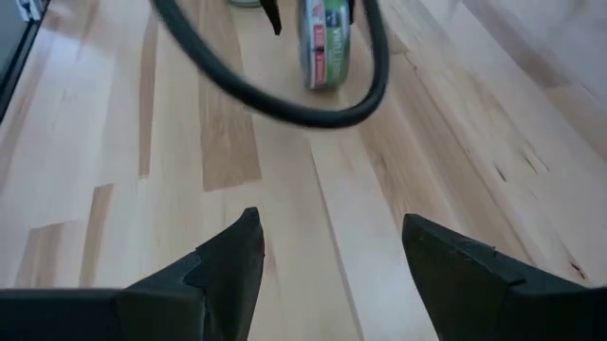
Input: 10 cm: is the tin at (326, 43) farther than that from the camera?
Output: Yes
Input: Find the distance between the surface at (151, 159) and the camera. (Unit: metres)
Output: ~0.259 m
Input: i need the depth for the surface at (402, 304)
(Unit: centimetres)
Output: ~19.2 cm
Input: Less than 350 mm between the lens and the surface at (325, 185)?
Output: Yes
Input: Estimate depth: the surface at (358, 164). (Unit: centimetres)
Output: ~24.7 cm
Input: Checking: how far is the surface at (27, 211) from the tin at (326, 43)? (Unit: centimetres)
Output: ~26.8 cm
